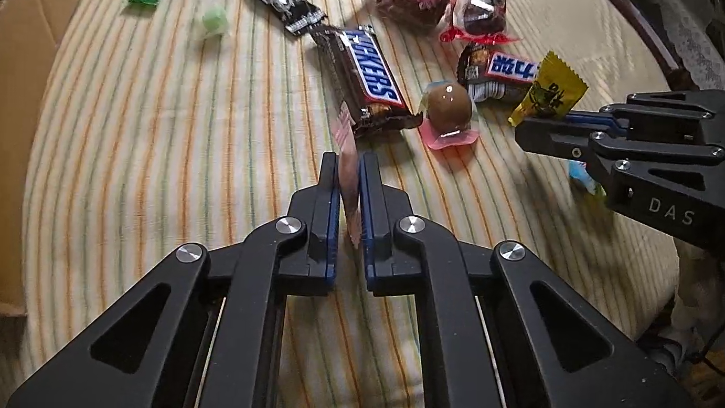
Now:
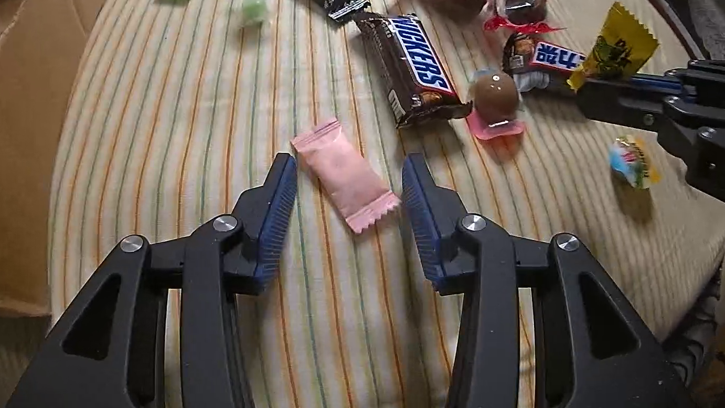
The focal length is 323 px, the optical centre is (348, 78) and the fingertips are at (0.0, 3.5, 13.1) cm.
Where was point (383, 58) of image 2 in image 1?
[336, 70]
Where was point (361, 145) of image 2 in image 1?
[312, 155]
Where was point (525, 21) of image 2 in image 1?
[482, 32]
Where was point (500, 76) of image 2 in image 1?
[454, 87]
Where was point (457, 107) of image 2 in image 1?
[408, 118]
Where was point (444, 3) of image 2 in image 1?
[402, 16]
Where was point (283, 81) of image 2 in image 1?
[240, 92]
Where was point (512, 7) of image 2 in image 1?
[470, 18]
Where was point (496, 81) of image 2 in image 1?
[449, 92]
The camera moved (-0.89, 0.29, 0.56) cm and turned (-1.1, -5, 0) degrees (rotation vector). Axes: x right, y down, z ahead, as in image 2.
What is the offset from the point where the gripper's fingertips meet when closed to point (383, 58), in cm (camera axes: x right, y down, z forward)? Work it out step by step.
Match in image 1: (336, 70)
Lens distortion: small
With the camera's turn undone = (336, 70) rotated by (1.1, 5, 0) degrees = (364, 64)
Parallax in x = 364 - 383 = -19 px
Pixels from centre = 364 - 348 = 16 px
Depth = (focal length * move right - pixels from centre * move ahead) / parallax = (323 * (-0.89) - 16 * 0.56) / (-19) = (-287.47 - 8.96) / (-19) = -296.43 / (-19) = 15.6 cm
Right of the camera = (x - centre x) * depth / focal length = (383 - 348) * 15.6 / 323 = 1.7 cm
Down from the camera = (y - centre y) * depth / focal length = (58 - 78) * 15.6 / 323 = -1.0 cm
From the fingertips = (right, down, depth) - fingertips = (1.7, -1.0, 15.6) - (0.0, 3.5, 13.1) = (1.7, -4.5, 2.5) cm
Would closing now pinch that exact spot? no
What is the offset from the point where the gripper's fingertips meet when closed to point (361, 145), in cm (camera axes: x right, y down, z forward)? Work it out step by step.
Match in image 1: (312, 155)
Lens distortion: small
With the camera's turn undone = (312, 155) rotated by (1.1, 5, 0) degrees = (340, 148)
Parallax in x = 340 - 361 = -21 px
Pixels from centre = 340 - 348 = -8 px
Depth = (focal length * move right - pixels from centre * move ahead) / parallax = (323 * (-0.89) - (-8) * 0.56) / (-21) = (-287.47 - (-4.48)) / (-21) = -282.99 / (-21) = 13.5 cm
Right of the camera = (x - centre x) * depth / focal length = (361 - 348) * 13.5 / 323 = 0.5 cm
Down from the camera = (y - centre y) * depth / focal length = (145 - 78) * 13.5 / 323 = 2.8 cm
From the fingertips = (right, down, depth) - fingertips = (0.5, 2.8, 13.5) - (0.0, 3.5, 13.1) = (0.5, -0.7, 0.4) cm
Would closing now pinch that exact spot? maybe
